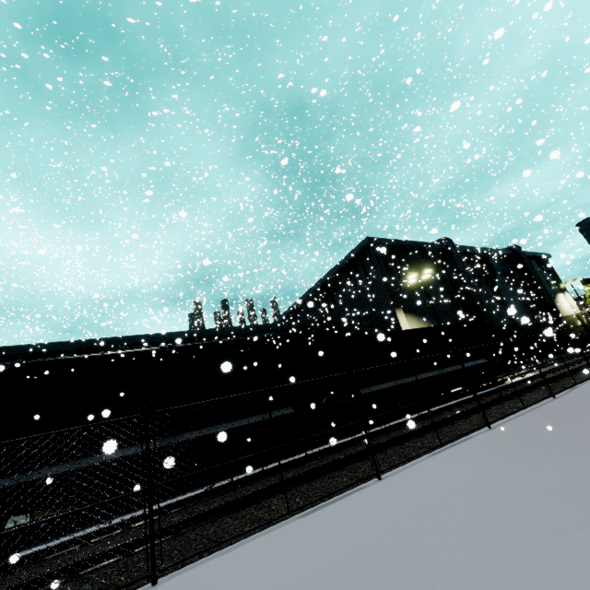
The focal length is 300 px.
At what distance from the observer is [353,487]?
5.81 meters

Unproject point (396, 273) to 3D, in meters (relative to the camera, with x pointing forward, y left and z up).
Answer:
(30.91, -10.67, 2.27)

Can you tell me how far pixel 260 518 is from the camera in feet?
17.0

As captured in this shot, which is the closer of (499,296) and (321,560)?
(321,560)

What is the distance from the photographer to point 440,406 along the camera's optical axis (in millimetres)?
14508

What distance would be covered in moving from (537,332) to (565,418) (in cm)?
3936

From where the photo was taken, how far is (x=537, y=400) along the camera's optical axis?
9562mm

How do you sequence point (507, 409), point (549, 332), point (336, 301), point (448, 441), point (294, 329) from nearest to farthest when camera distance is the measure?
point (549, 332) → point (448, 441) → point (507, 409) → point (294, 329) → point (336, 301)

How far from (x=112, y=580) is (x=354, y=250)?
2988cm

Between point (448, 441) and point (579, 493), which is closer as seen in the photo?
point (579, 493)

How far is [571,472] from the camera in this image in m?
4.61

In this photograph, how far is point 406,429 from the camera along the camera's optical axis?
10.4 metres

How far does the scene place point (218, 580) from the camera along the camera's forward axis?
142 inches

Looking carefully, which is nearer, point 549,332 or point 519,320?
point 549,332

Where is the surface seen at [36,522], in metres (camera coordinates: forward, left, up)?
(3.71, 3.25, -2.86)

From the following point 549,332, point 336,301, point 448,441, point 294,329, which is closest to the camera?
point 549,332

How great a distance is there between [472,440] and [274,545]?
5.57 m

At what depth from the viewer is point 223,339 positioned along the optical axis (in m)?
28.5

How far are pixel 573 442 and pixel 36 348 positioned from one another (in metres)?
30.0

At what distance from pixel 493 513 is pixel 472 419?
599cm

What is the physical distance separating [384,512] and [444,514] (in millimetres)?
841

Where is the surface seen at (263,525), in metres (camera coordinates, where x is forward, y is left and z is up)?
(4.77, 0.51, -3.74)

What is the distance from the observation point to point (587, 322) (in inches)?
1902
